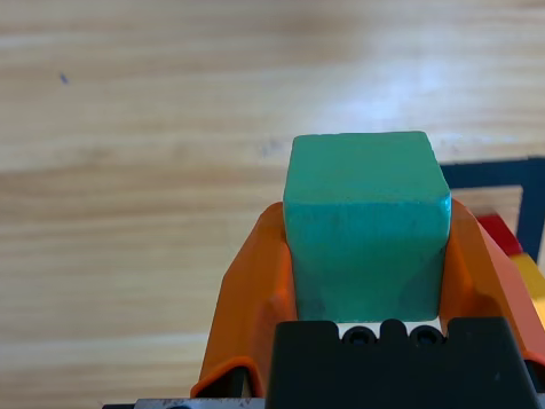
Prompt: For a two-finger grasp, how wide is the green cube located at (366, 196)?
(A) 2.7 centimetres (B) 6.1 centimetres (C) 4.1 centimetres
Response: (C)

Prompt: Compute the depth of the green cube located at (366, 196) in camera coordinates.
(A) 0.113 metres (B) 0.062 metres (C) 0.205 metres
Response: (A)

